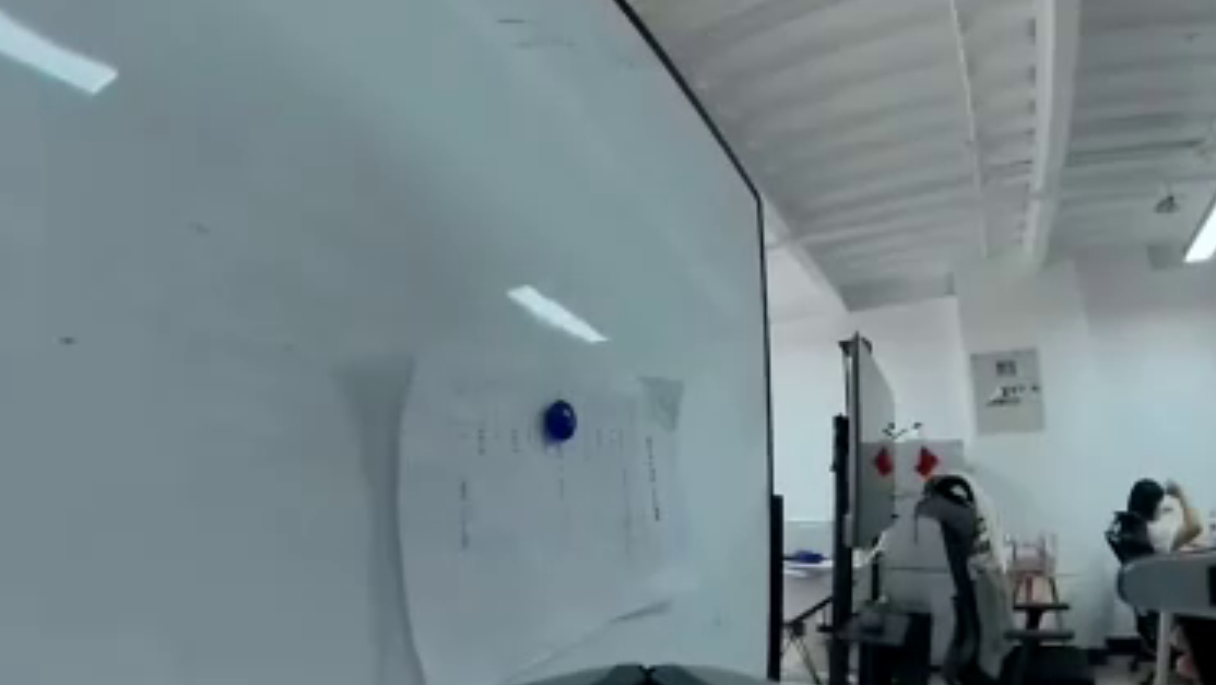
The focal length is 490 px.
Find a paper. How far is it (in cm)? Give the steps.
Position in the image: (532, 539)
Opposite edges: (535, 379), (550, 654)
Apparent size = √((550 − 535)² + (654 − 379)²) = 275 px
Actual size ≈ 18.5 cm
Depth = focal length × actual size / apparent size = 490 × 18.5 / 275 = 33.0 cm
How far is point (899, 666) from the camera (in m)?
2.24
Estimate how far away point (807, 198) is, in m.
2.42
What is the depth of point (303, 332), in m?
0.20
